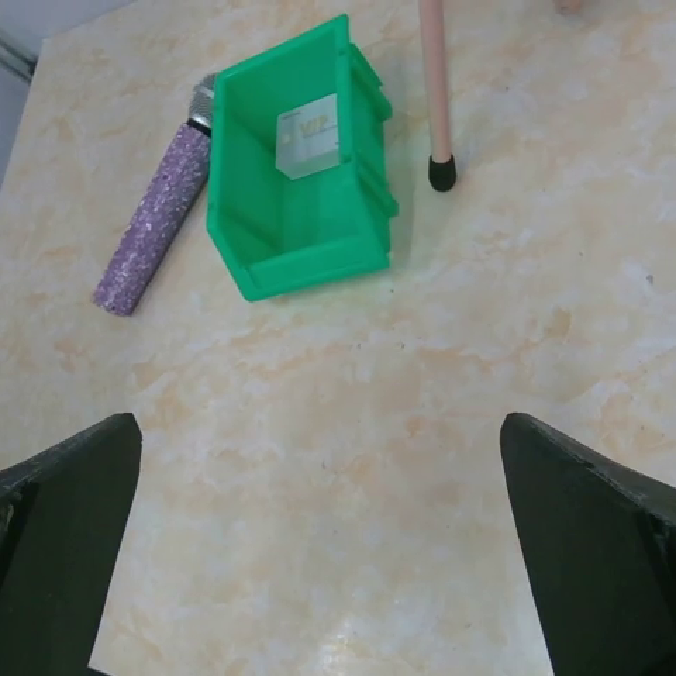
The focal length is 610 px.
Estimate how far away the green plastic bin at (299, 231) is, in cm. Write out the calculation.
Real size ≈ 18.3 cm
Edges: (270, 49), (327, 280)
Size in pixels = √((327 - 270)² + (280 - 49)²) = 238 px
Depth = focal length × real size / size in pixels = 610 × 18.3 / 238 = 46.9 cm
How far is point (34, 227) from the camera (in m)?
0.697
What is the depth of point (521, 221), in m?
0.408
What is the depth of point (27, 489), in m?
0.094
